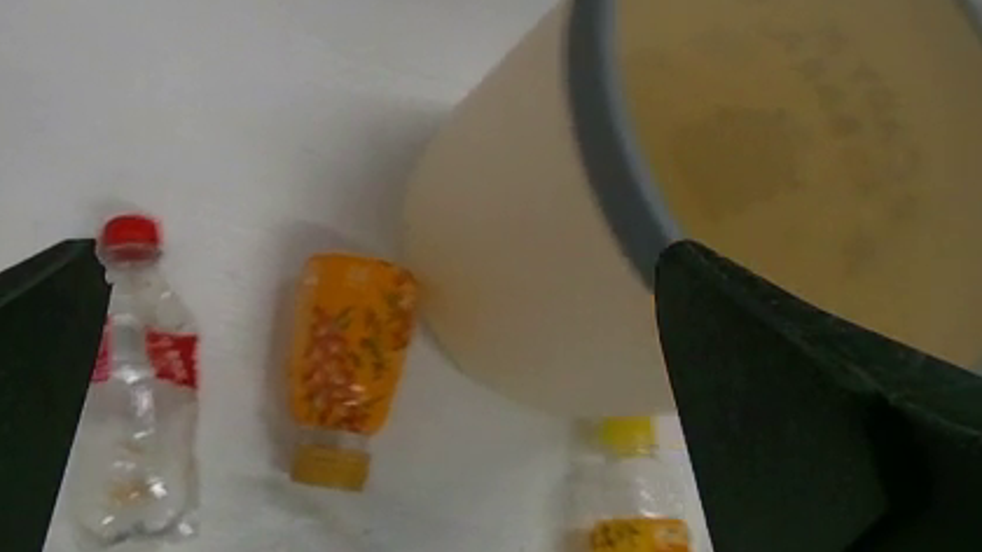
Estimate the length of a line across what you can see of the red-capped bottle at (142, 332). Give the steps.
Real span ≈ 15.4 cm
Opposite edges: (133, 538), (148, 216)
Span in the image = √((148 - 133)² + (538 - 216)²) = 322 px
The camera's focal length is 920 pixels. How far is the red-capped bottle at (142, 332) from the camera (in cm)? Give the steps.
Distance = focal length × real span / span in the image = 920 × 15.4 / 322 = 44.0 cm
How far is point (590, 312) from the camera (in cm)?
38.8
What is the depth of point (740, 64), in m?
0.533
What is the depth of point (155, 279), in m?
0.465
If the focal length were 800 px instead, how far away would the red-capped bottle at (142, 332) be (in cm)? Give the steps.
Distance = focal length × real span / span in the image = 800 × 15.4 / 322 = 38.3 cm
